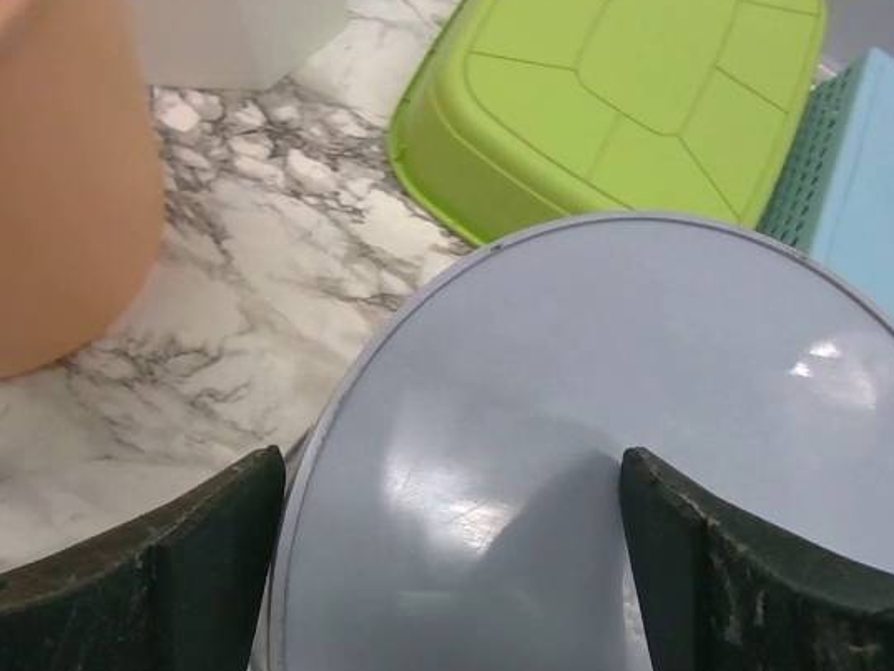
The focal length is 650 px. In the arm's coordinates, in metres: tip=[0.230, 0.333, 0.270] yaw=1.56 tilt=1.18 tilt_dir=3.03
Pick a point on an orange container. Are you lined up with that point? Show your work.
Orange container: pixel (54, 173)
Going straight down, the gripper lands at: (456, 467)
Error right in the image ~ -0.134 m
Error up in the image ~ 0.121 m
Image right, in the arm's axes = (cos(yaw), sin(yaw)) = (cos(1.56), sin(1.56)) = (0.011, 1.000)
Image up, in the arm's axes = (-sin(yaw), cos(yaw)) = (-1.000, 0.011)
Move = error right * image right + error up * image up = -0.134 * (0.011, 1.000) + 0.121 * (-1.000, 0.011) = (-0.122, -0.133) m
Target = tip + move = (0.230, 0.333) + (-0.122, -0.133) = (0.108, 0.200) m
Length of the move = sqrt((-0.122)**2 + (-0.133)**2) = 0.180 m
Lined up (within 0.02 m)? 0.180 >= 0.02, so no
